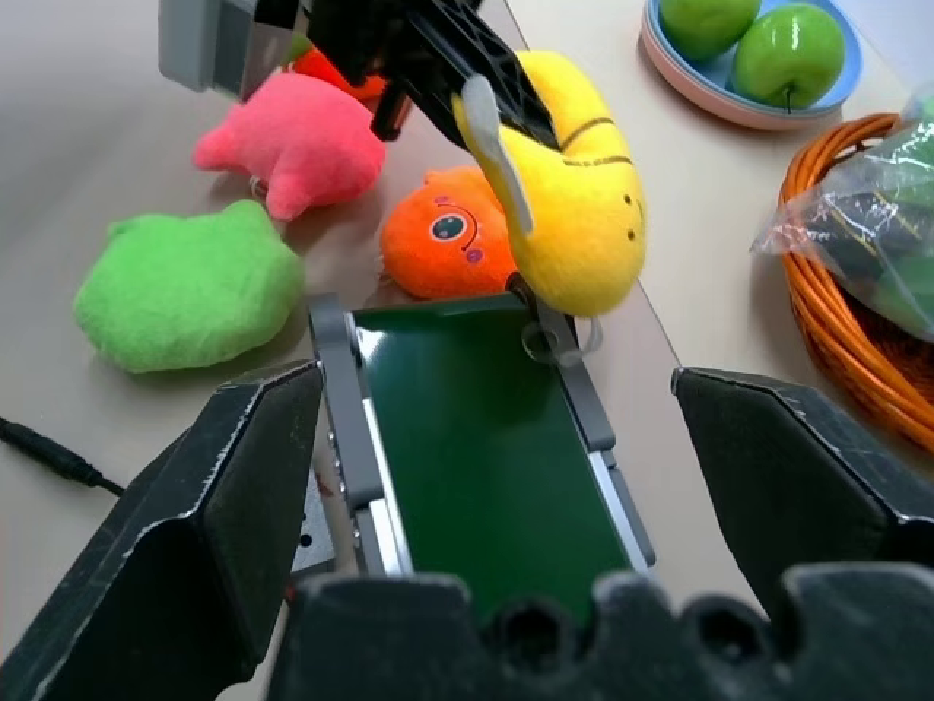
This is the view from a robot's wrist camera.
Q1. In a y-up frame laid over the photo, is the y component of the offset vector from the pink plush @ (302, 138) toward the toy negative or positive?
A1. negative

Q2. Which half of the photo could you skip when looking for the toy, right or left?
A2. right

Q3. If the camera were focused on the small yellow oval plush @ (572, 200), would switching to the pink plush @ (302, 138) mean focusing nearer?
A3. no

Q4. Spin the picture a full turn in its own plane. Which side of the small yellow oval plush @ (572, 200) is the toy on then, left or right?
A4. left

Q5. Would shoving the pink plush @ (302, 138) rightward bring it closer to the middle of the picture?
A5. yes

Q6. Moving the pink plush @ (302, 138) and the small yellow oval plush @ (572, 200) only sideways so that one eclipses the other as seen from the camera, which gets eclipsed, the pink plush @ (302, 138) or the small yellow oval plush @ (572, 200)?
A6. the pink plush

